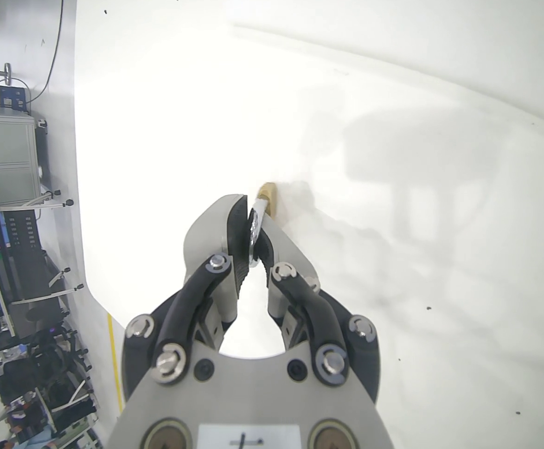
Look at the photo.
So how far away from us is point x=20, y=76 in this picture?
83 inches
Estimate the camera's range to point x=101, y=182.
11 inches
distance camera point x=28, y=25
71 inches
